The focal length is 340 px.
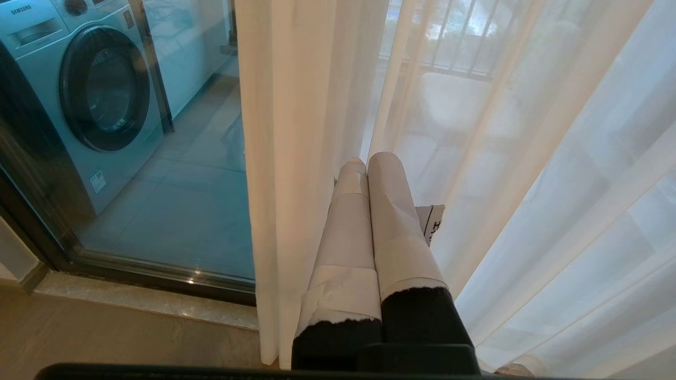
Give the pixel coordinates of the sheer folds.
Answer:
(528, 159)

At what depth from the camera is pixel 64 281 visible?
3.828ft

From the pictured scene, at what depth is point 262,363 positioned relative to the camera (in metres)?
1.05

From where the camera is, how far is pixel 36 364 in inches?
39.31

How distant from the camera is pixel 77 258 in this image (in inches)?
46.58

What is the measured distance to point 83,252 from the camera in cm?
118.0

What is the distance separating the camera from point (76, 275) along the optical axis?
1.20 m
